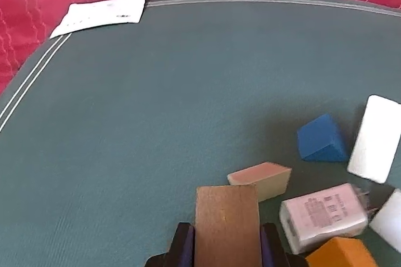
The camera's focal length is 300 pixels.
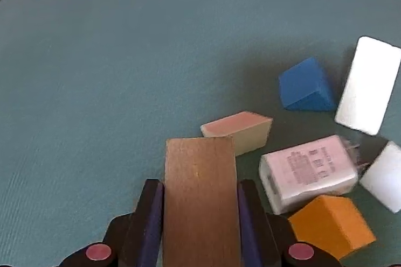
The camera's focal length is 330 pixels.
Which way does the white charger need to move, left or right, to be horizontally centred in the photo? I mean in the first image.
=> left
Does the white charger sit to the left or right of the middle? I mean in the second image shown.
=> right
